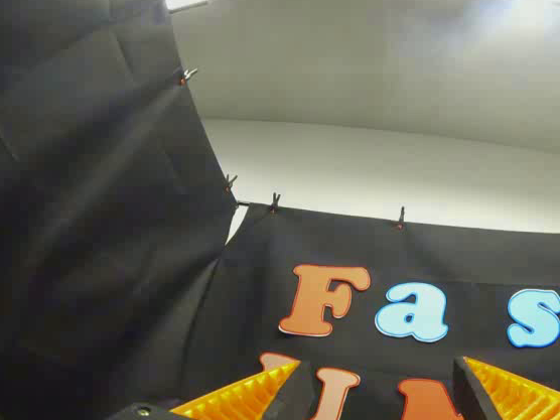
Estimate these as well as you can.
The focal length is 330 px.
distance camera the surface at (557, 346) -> About 0.500 m.
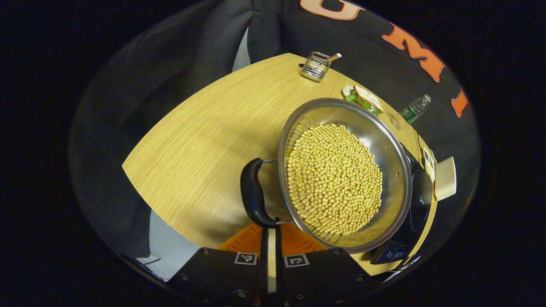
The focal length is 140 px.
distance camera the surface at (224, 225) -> About 0.149 m.
